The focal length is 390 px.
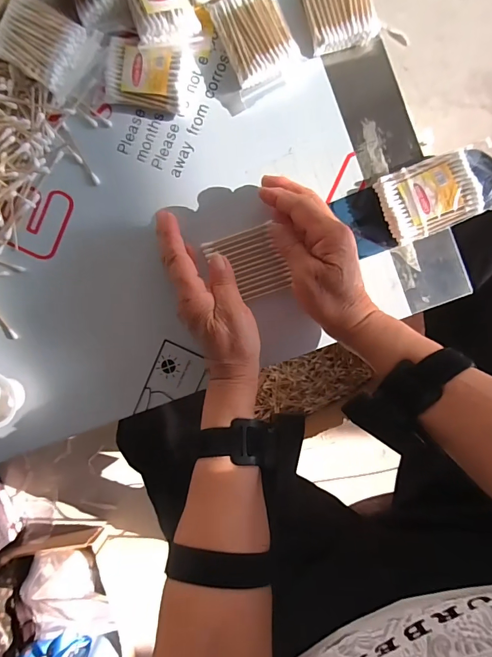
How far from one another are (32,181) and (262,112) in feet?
0.765

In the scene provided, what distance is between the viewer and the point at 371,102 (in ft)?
1.213

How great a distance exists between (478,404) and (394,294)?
139mm

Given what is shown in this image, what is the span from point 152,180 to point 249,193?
9.4 centimetres

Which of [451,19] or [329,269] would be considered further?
[451,19]

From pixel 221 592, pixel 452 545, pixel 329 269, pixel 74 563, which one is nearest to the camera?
pixel 221 592

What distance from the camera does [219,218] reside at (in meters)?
0.381

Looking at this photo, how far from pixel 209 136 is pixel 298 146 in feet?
0.279

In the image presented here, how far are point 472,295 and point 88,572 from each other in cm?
88.1

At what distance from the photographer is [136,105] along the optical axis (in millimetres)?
373

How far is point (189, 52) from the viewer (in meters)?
0.372

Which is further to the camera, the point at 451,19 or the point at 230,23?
the point at 451,19

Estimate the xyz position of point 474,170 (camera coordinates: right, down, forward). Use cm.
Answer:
(19.9, -13.7, 34.8)

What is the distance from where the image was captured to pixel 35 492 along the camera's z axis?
881 millimetres

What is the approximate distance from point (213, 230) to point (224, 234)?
1.1 centimetres

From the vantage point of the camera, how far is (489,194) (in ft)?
1.134

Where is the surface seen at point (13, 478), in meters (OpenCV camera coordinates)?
(-0.540, 0.349, 0.892)

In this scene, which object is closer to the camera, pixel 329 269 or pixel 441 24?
pixel 329 269

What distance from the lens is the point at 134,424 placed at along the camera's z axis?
494mm

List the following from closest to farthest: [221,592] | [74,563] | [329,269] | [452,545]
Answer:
[221,592]
[329,269]
[452,545]
[74,563]

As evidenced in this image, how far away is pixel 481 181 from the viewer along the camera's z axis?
34.7cm

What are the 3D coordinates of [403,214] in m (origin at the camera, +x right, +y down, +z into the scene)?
(0.141, -0.101, 0.356)

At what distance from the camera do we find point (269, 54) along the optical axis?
35.6 centimetres
